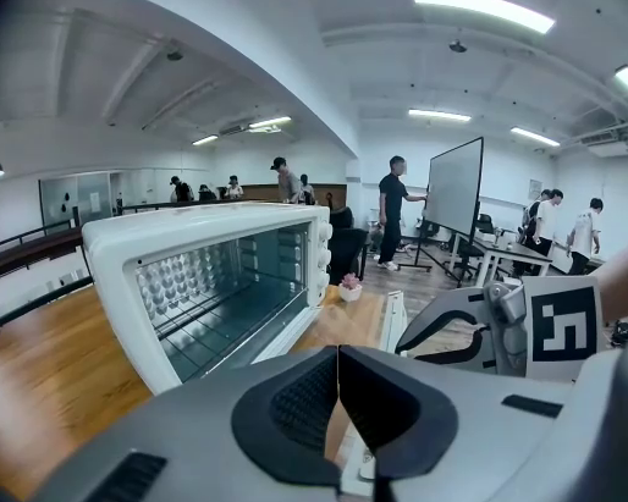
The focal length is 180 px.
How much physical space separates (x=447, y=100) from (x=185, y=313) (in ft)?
15.88

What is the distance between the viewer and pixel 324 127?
259.3 centimetres

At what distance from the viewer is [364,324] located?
426 mm

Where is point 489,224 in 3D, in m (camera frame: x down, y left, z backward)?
(-0.573, -3.426, -2.703)

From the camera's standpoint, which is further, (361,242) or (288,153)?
(288,153)

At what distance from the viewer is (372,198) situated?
447.5 centimetres

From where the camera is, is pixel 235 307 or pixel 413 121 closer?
pixel 235 307

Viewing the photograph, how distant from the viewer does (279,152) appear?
4824 millimetres

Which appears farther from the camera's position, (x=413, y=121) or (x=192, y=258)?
(x=413, y=121)

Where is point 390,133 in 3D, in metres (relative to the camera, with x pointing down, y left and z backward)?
(-2.803, -1.732, -3.726)

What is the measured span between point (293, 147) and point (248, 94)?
180.2 centimetres

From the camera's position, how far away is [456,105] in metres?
2.58

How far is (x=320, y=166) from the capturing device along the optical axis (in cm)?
466.8

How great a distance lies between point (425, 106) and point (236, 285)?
4.71 metres

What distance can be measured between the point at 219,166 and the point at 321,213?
6.55m

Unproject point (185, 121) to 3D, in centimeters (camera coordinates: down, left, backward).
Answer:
(-338.6, 345.7, -385.8)

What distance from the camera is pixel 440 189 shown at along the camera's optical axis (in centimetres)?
177.2

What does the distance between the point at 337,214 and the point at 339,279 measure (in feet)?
1.72

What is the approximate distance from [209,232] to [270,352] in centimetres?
24.3

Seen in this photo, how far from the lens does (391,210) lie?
8.122 feet

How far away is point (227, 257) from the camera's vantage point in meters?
0.49

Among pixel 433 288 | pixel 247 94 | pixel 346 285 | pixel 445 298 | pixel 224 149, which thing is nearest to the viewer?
pixel 445 298

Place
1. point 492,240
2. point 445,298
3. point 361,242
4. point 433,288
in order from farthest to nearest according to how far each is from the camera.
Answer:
point 433,288
point 492,240
point 361,242
point 445,298
